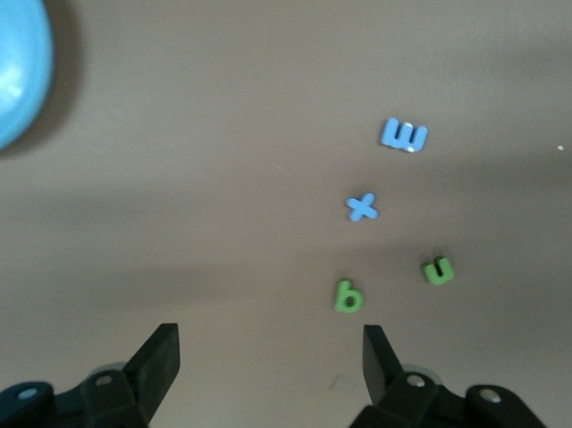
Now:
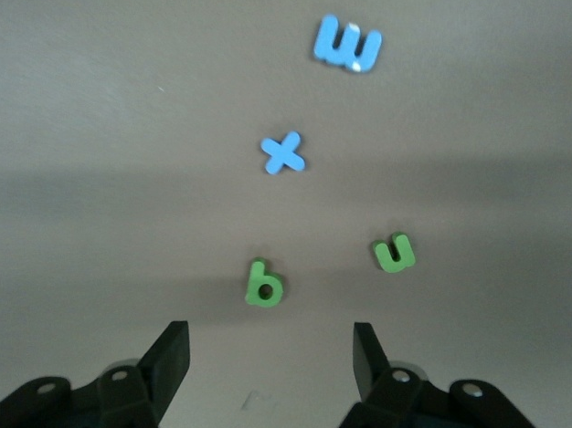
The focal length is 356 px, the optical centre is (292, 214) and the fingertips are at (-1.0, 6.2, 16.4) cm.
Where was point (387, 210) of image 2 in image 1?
[432, 242]
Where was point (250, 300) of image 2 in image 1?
[338, 308]
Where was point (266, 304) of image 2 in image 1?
[350, 310]
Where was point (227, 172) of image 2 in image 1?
[322, 221]
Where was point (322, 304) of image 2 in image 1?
[389, 309]
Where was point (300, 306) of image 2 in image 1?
[374, 310]
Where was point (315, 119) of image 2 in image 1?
[384, 183]
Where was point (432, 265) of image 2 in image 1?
[466, 278]
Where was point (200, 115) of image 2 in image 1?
[304, 183]
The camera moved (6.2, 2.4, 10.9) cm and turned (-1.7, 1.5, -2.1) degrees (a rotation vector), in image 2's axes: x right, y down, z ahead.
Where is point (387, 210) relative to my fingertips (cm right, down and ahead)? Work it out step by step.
In image 1: (432, 242)
Lens distortion: small
Corrected for the turn = (432, 242) rotated by (1.7, -1.5, 2.1) degrees = (420, 236)
Parallax in x = 420 − 387 = 33 px
Pixels from centre = 420 − 292 = 128 px
Depth = (focal length × move right − pixels from centre × move ahead) ÷ parallax = (356 × 6.2 − 128 × 10.9) ÷ 33 = (2207.2 − 1395.2) ÷ 33 = 812 ÷ 33 = 24.6 cm
Right of the camera = (x − centre x) × depth ÷ focal length = (387 − 292) × 24.6 ÷ 356 = 6.6 cm
Down from the camera = (y − centre y) × depth ÷ focal length = (210 − 214) × 24.6 ÷ 356 = -0.3 cm
Offset = (right, down, depth) − fingertips = (6.6, -0.3, 24.6) − (-1.0, 6.2, 16.4) = (7.6, -6.5, 8.2) cm
Between the fingers? no
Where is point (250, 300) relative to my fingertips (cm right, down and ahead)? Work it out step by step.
In image 1: (338, 308)
Lens distortion: small
Corrected for the turn = (338, 308) rotated by (1.7, -1.5, 2.1) degrees = (325, 298)
Parallax in x = 325 − 250 = 75 px
Pixels from centre = 325 − 292 = 33 px
Depth = (focal length × move right − pixels from centre × move ahead) ÷ parallax = (356 × 6.2 − 33 × 10.9) ÷ 75 = (2207.2 − 359.7) ÷ 75 = 1847.5 ÷ 75 = 24.6 cm
Right of the camera = (x − centre x) × depth ÷ focal length = (250 − 292) × 24.6 ÷ 356 = -2.9 cm
Down from the camera = (y − centre y) × depth ÷ focal length = (300 − 214) × 24.6 ÷ 356 = 5.9 cm
Offset = (right, down, depth) − fingertips = (-2.9, 5.9, 24.6) − (-1.0, 6.2, 16.4) = (-1.9, -0.3, 8.2) cm
Between the fingers? no
